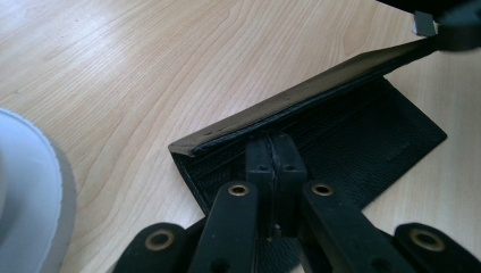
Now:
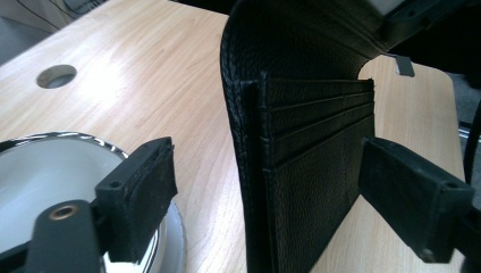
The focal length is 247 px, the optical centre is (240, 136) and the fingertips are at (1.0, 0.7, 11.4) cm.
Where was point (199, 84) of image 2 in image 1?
[148, 15]
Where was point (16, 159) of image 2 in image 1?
out of view
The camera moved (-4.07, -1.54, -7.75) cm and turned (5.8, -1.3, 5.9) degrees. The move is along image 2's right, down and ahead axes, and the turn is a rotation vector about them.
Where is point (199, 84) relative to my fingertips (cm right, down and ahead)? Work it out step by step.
Same point in image 1: (148, 15)
Lens distortion: small
With the camera's turn undone = (148, 15) rotated by (-5.8, 1.3, -5.9) degrees = (148, 55)
Parallax in x = 148 − 199 = -51 px
Pixels from centre = 148 − 240 = -92 px
Depth = (focal length × move right − pixels from centre × move ahead) / parallax = (247 × (-4.07) − (-92) × (-7.75)) / (-51) = (-1005.29 − 713) / (-51) = -1718.29 / (-51) = 33.7 cm
Right of the camera = (x − centre x) × depth / focal length = (199 − 240) × 33.7 / 247 = -5.6 cm
Down from the camera = (y − centre y) × depth / focal length = (84 − 136) × 33.7 / 247 = -7.1 cm
Offset = (right, down, depth) − fingertips = (-5.6, -7.1, 33.7) − (1.0, 0.7, 11.4) = (-6.6, -7.8, 22.3) cm
Between the fingers? no
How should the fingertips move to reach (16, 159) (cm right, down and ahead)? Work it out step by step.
Same point in image 1: out of view, so can't triangulate
Depth by eye ≈ 14.1 cm
Right of the camera = (x − centre x) × depth / focal length = (16 − 240) × 14.1 / 247 = -12.8 cm
Down from the camera = (y − centre y) × depth / focal length = (159 − 136) × 14.1 / 247 = 1.3 cm
Offset = (right, down, depth) − fingertips = (-12.8, 1.3, 14.1) − (1.0, 0.7, 11.4) = (-13.8, 0.6, 2.7) cm
Between the fingers? no
